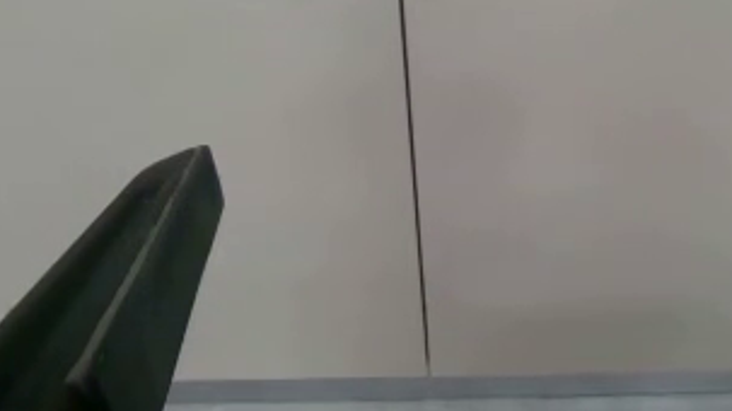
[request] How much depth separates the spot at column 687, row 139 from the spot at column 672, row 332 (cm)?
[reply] 13.0cm
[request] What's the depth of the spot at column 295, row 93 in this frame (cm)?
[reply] 53.8cm
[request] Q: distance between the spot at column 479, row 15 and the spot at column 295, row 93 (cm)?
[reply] 13.5cm
